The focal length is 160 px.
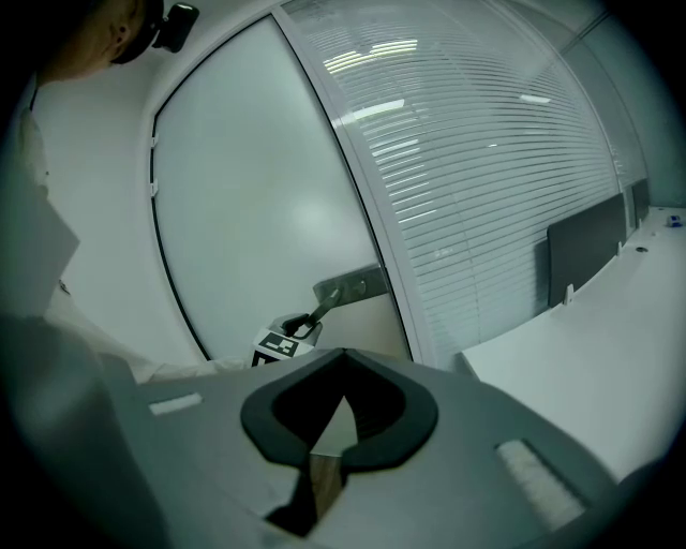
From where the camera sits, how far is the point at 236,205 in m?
0.39

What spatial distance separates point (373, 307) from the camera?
389mm

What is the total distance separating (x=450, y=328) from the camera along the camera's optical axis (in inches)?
13.95

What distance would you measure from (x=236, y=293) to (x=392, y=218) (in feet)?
1.61

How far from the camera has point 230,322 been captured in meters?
0.48

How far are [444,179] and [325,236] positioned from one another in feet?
0.96

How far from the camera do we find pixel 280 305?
1.410 ft

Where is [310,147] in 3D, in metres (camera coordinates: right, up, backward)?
(-0.081, 0.297, -0.326)

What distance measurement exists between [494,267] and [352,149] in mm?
423

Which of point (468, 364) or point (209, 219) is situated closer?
point (468, 364)

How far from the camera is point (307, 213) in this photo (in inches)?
14.34

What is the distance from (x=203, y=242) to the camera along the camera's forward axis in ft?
1.42

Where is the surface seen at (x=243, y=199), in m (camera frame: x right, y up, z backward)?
(-0.275, 0.197, -0.380)

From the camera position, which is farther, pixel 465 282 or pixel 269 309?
pixel 269 309

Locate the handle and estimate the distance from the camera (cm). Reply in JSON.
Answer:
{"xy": [324, 308], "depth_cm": 38.3}

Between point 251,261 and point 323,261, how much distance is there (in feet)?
0.69

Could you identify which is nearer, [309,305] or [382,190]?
[382,190]

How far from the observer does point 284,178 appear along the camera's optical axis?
352 mm
